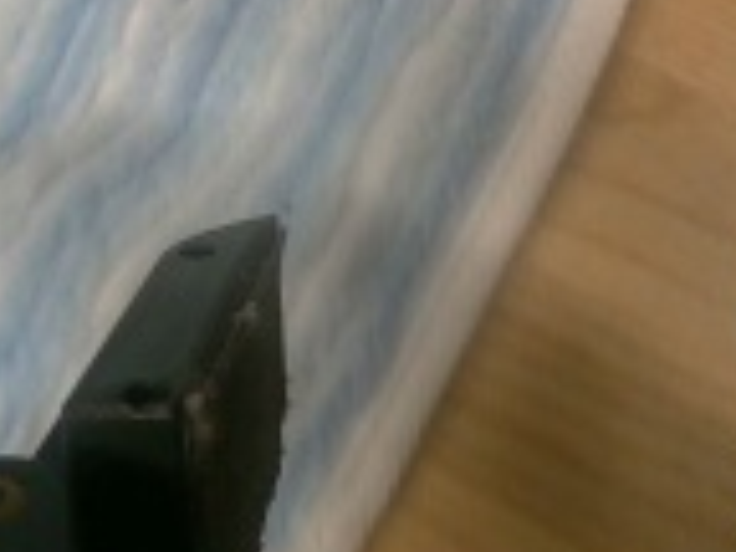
<question>camera to the point at (17, 442) distance pls
Give it in cm.</question>
<answer>14.0</answer>
<question>At what distance from the camera does the point at (713, 181) appear? Give it in cm.</question>
<answer>14.2</answer>
<question>How far away does the point at (406, 150) sit from the point where this was shot? Give it in cm.</question>
<answer>14.4</answer>
<question>What depth would a depth sensor at the camera report for the point at (334, 457)? Give it in cm.</question>
<answer>13.8</answer>
<question>What depth would a depth sensor at the camera report for the point at (334, 253)? Give it in cm.</question>
<answer>14.2</answer>
